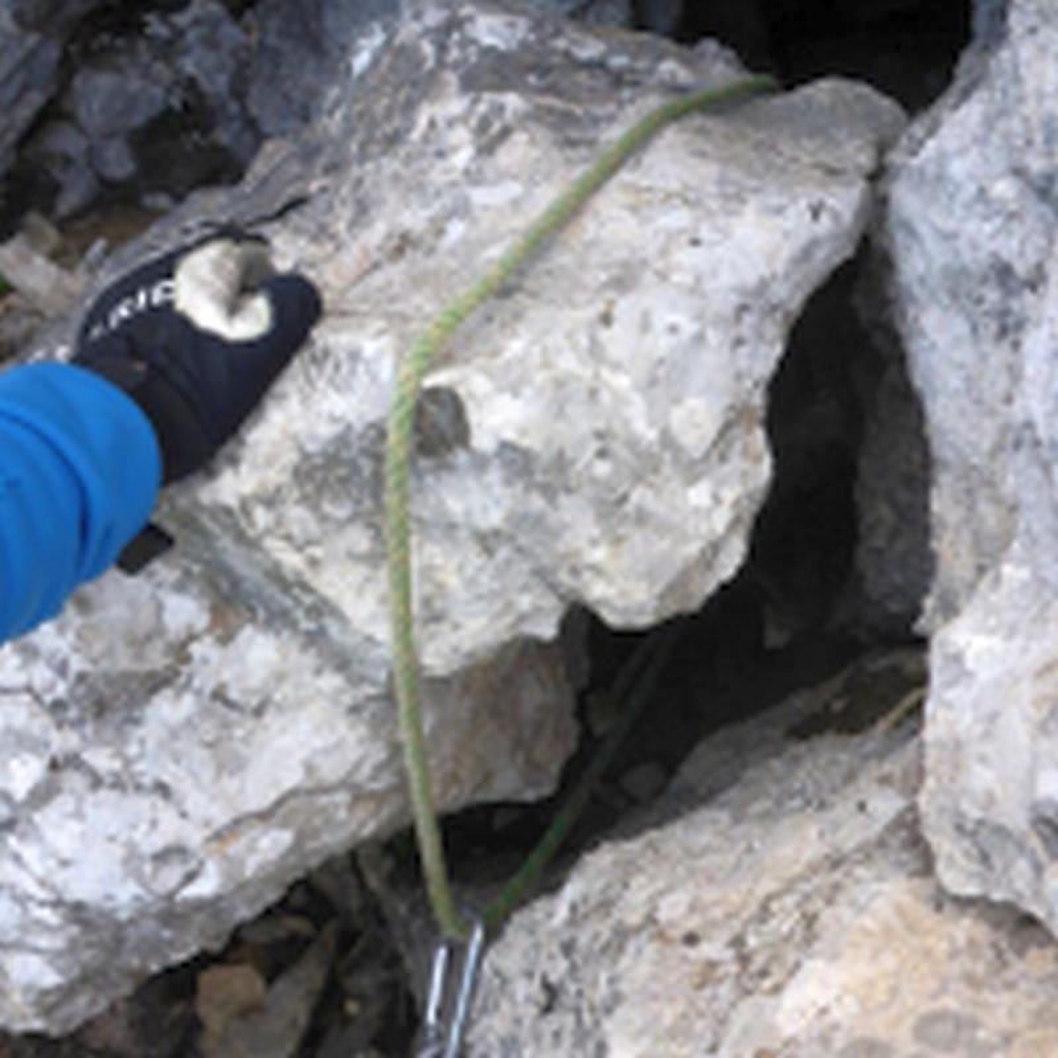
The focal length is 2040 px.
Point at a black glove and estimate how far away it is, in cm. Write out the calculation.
Position in the image: (195, 348)
Edges: (118, 562), (245, 234)
Apparent span = √((245 - 118)² + (562 - 234)²) = 352 px
Real span ≈ 16.1 cm
Depth = focal length × real span / apparent span = 2040 × 16.1 / 352 = 93.3 cm
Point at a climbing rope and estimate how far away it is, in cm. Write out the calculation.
Position in the image: (398, 520)
Edges: (438, 923), (663, 103)
Apparent span = √((663 - 438)² + (923 - 103)²) = 850 px
Real span ≈ 38.3 cm
Depth = focal length × real span / apparent span = 2040 × 38.3 / 850 = 91.9 cm
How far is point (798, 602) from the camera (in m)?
1.23
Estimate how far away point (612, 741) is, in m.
1.21
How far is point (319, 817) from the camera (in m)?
1.02
